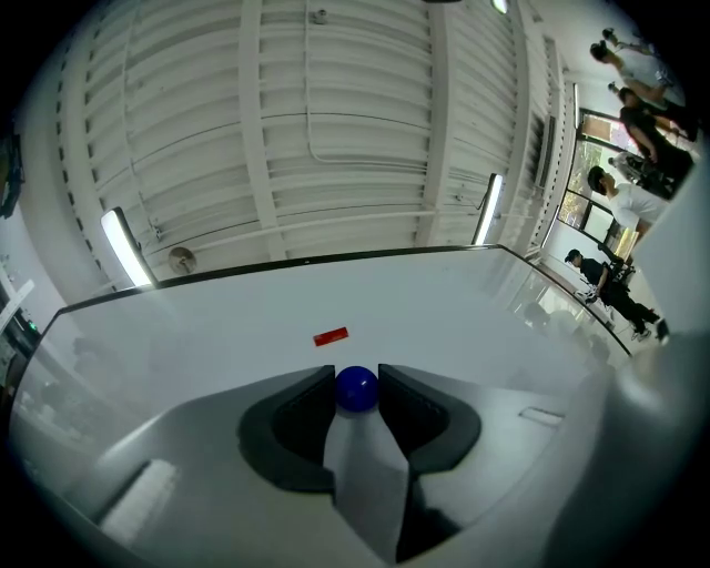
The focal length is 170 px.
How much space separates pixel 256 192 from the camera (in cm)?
93.2

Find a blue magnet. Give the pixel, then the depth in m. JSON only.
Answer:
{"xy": [356, 388], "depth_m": 0.088}

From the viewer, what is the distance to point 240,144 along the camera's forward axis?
2.680ft

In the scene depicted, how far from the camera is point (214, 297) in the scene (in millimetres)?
151

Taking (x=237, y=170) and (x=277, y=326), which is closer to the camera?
(x=277, y=326)

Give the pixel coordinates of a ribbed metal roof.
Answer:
(356, 111)

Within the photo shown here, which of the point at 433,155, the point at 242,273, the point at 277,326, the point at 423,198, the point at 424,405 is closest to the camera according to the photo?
the point at 424,405

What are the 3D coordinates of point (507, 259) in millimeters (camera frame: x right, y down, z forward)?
(372, -57, 323)

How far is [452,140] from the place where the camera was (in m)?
1.099

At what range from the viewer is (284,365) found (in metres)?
0.112

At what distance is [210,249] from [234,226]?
0.937 feet

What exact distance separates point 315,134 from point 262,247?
0.987 meters

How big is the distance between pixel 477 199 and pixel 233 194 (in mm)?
2652

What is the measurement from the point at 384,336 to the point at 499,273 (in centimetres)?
27.9

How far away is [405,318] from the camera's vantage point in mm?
149

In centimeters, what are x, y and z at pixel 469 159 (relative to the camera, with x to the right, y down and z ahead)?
(129.1, -138.5, 140.3)

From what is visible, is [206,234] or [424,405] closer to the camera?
[424,405]

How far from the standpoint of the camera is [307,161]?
1052mm

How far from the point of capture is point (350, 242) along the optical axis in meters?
1.597
